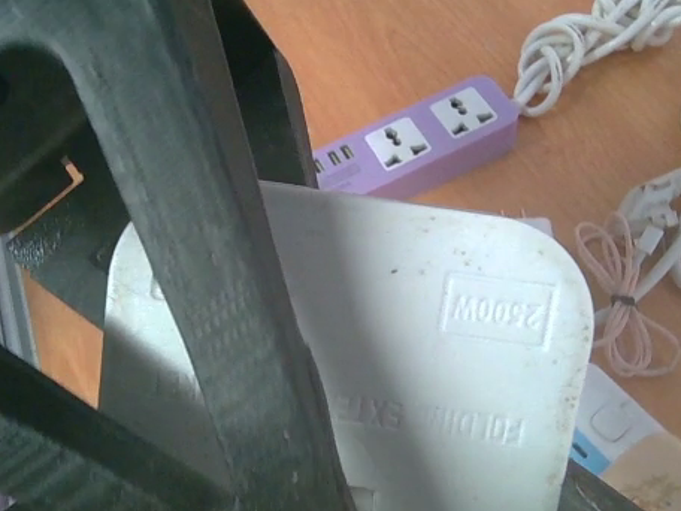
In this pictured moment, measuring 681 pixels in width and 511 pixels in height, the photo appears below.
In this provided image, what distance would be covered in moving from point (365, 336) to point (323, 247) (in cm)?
1.3

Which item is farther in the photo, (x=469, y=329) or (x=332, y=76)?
(x=332, y=76)

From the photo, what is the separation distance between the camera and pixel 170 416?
0.078 meters

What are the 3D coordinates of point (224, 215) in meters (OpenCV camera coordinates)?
(-0.011, -0.004, 0.056)

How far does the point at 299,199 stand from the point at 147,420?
3.6cm

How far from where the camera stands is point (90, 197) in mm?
113

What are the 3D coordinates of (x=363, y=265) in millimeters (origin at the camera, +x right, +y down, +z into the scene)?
(3, 1, 75)

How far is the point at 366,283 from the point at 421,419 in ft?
0.062

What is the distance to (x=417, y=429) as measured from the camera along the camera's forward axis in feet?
0.248

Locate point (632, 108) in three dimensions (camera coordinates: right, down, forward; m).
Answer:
(0.203, -0.102, 0.415)

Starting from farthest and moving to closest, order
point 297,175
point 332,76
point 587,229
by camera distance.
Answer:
point 332,76
point 587,229
point 297,175

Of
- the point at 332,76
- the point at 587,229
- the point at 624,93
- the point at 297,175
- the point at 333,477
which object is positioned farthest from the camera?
the point at 332,76

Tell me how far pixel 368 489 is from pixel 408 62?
1.424ft

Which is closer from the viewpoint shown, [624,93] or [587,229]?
[587,229]

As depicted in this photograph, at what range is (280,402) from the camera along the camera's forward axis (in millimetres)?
62

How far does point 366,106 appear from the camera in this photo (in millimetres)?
451

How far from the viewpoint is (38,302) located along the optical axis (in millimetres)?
407

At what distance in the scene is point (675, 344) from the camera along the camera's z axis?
326mm

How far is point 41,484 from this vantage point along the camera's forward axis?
0.206ft

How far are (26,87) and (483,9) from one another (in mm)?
486

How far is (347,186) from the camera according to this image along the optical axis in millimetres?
380

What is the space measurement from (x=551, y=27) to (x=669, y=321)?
0.215 metres

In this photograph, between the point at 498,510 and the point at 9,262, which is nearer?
the point at 498,510
